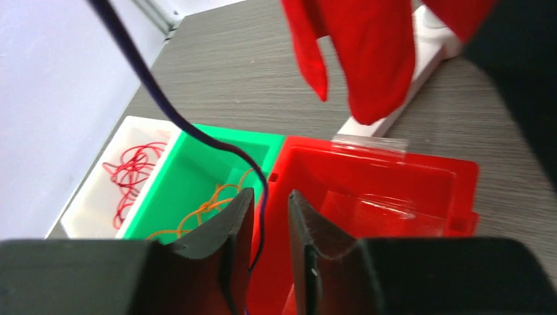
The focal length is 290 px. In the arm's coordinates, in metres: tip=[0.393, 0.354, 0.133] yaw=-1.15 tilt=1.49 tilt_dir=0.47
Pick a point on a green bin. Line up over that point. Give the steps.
Green bin: pixel (200, 167)
Where the gripper would land: (335, 252)
Offset right in the picture ≈ -0.116 m
Offset up in the picture ≈ 0.089 m
Picture right, in the arm's axes = (cos(yaw), sin(yaw)) = (cos(-1.15), sin(-1.15)) = (0.408, -0.913)
Picture up, in the arm's axes = (-sin(yaw), cos(yaw)) = (0.913, 0.408)
Move = offset right × picture right + offset up × picture up = -0.116 × (0.408, -0.913) + 0.089 × (0.913, 0.408) = (0.034, 0.142) m
Target = tip + move = (0.393, 0.354) + (0.034, 0.142) = (0.427, 0.496) m
Distance to move = √(0.034² + 0.142²) = 0.146 m
Lined up before the move (within 0.02 m)? 0.146 ≥ 0.02, so no
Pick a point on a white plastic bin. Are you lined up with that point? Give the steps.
White plastic bin: pixel (87, 216)
Where the gripper would land: (335, 252)
Offset right in the picture ≈ -0.266 m
Offset up in the picture ≈ 0.060 m
Picture right, in the arm's axes = (cos(yaw), sin(yaw)) = (cos(-1.15), sin(-1.15)) = (0.408, -0.913)
Picture up, in the arm's axes = (-sin(yaw), cos(yaw)) = (0.913, 0.408)
Move = offset right × picture right + offset up × picture up = -0.266 × (0.408, -0.913) + 0.060 × (0.913, 0.408) = (-0.054, 0.267) m
Target = tip + move = (0.393, 0.354) + (-0.054, 0.267) = (0.339, 0.621) m
Distance to move = √((-0.054)² + 0.267²) = 0.272 m
Lined up (within 0.02 m)? 0.272 ≥ 0.02, so no
